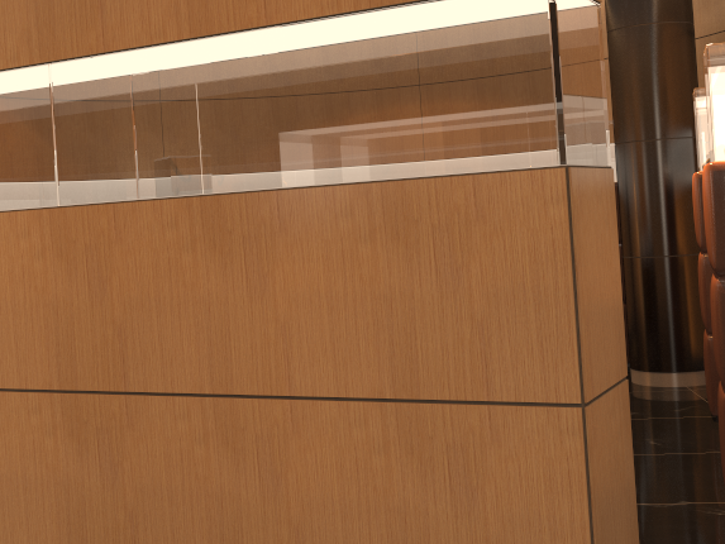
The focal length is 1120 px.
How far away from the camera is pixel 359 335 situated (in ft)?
8.82

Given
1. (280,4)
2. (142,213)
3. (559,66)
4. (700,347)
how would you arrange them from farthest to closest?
(700,347) → (142,213) → (280,4) → (559,66)

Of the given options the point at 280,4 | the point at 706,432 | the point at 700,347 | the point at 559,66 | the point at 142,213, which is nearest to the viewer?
the point at 559,66

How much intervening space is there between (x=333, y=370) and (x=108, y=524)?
33.0 inches

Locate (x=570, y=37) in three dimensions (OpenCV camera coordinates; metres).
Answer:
(0.46, -0.52, 2.52)

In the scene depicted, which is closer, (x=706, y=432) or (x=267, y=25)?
(x=267, y=25)

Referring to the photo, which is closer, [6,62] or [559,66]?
[559,66]

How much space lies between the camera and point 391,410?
2.67 meters

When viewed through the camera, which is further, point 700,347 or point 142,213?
point 700,347

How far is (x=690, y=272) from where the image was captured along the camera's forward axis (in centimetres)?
823

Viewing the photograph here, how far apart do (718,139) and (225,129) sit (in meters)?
2.78

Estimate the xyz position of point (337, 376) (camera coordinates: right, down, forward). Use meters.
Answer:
(-0.06, 0.25, 2.72)

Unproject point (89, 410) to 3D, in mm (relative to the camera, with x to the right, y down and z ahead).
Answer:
(-751, 381, 3060)

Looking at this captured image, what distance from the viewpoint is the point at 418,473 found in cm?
265

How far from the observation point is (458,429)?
8.53 ft

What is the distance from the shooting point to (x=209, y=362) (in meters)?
2.88

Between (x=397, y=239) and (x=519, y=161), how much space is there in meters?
0.34

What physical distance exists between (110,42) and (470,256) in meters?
1.15

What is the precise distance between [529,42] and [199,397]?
4.01ft

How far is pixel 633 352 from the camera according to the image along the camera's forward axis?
848 centimetres

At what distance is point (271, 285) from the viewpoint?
2.78 metres

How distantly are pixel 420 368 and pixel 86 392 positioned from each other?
1001 millimetres

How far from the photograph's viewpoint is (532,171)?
8.14 ft
